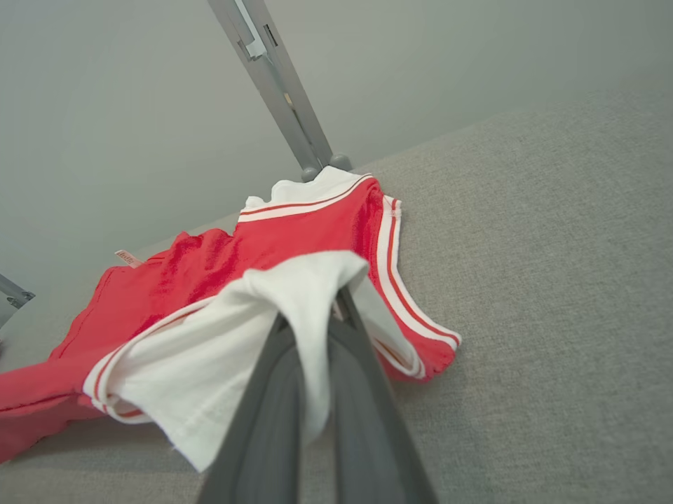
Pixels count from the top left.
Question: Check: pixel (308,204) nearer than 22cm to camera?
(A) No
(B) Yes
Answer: (A)

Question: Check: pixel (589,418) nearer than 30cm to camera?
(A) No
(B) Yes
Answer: (B)

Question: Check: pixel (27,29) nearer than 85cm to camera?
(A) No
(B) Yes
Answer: (B)

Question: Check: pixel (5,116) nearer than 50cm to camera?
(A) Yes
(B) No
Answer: (B)

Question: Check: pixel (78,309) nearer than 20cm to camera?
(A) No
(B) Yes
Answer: (A)

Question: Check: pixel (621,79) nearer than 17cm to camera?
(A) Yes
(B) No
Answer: (B)

